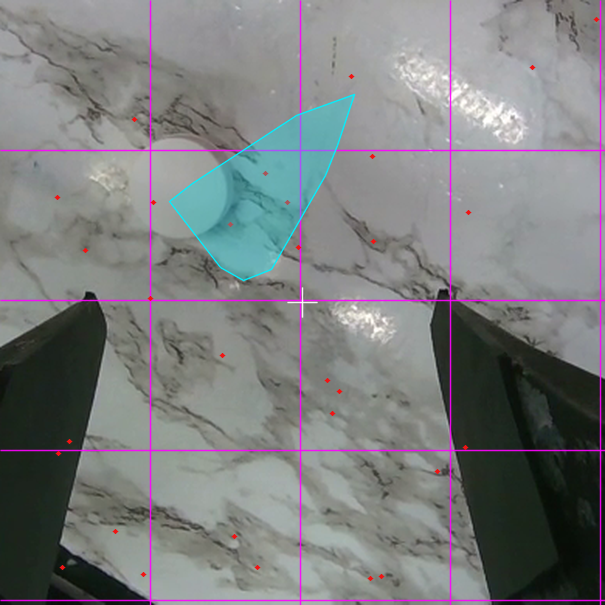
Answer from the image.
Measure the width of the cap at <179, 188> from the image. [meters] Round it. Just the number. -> 0.04
